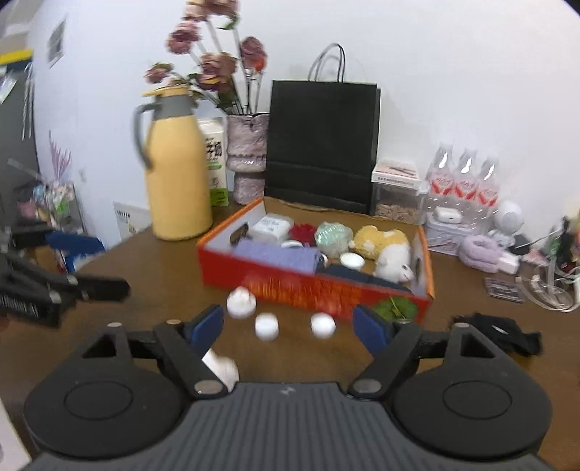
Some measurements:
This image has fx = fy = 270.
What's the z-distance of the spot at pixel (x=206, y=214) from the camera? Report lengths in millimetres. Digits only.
558

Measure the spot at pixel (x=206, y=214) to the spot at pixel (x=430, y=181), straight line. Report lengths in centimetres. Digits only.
51

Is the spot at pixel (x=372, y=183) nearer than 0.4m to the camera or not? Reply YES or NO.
NO

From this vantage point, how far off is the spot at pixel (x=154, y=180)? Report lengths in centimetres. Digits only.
47

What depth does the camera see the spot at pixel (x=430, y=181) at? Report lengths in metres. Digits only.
0.55

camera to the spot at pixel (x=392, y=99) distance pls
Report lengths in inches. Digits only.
21

